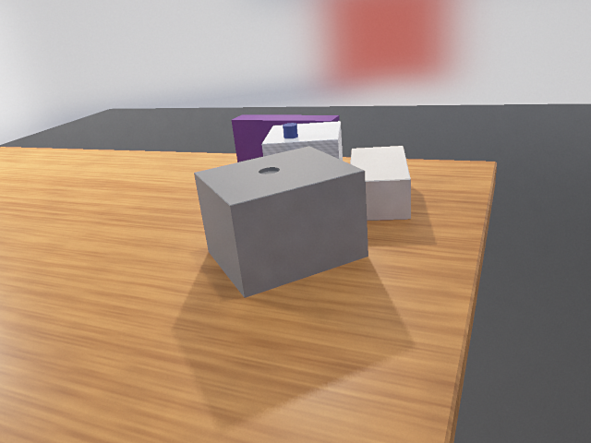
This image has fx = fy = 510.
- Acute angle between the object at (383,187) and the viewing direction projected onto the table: 10 degrees
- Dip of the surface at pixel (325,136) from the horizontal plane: 1 degree
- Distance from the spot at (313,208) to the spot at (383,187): 0.110 m
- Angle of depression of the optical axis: 24 degrees
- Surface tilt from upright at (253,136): 0 degrees
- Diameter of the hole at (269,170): 0.017 m
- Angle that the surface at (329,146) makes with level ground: 90 degrees
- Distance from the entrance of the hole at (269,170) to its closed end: 0.003 m
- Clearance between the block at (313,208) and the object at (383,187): 0.025 m
